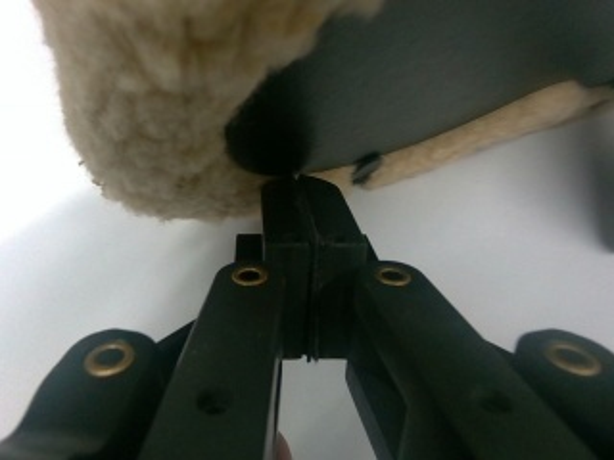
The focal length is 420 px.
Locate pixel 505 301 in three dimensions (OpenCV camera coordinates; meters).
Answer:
(0.067, 0.024, 0.148)

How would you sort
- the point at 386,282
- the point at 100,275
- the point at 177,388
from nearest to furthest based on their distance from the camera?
the point at 177,388 < the point at 386,282 < the point at 100,275

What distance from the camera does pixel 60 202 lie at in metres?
0.147

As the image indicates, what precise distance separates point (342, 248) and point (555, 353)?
3.9 cm

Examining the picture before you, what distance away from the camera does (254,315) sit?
0.226 ft

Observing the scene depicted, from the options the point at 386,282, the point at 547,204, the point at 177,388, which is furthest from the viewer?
the point at 547,204

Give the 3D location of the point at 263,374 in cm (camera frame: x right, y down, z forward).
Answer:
(-0.6, 2.0, 5.7)

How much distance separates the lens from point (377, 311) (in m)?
0.071

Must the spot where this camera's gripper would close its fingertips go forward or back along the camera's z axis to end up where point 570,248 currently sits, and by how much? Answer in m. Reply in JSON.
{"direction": "forward", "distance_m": 0.050}

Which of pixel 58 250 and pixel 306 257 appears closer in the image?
pixel 306 257

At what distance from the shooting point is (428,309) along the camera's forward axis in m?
0.072

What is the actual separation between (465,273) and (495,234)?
0.020 metres

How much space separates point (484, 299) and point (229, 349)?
4.40 inches

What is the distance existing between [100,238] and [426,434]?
5.03 inches

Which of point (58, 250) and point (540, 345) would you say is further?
point (58, 250)

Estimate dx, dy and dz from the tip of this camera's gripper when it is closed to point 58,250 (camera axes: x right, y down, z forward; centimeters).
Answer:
(-8.3, 1.2, 3.3)

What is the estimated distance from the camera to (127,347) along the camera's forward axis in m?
0.062

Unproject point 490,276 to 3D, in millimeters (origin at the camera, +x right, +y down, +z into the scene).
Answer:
(63, 16, 150)

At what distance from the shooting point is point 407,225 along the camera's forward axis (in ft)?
0.510

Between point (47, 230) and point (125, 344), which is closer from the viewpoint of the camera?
point (125, 344)

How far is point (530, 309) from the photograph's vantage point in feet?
0.484

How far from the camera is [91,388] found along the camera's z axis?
0.180 feet

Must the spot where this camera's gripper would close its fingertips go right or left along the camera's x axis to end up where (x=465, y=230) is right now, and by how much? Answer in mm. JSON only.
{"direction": "right", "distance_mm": 62}

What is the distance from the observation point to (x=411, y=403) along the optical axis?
60 mm

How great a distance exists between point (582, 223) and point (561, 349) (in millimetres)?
115

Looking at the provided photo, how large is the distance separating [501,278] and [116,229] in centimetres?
13.8

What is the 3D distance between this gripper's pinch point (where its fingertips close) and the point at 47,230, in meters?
0.096
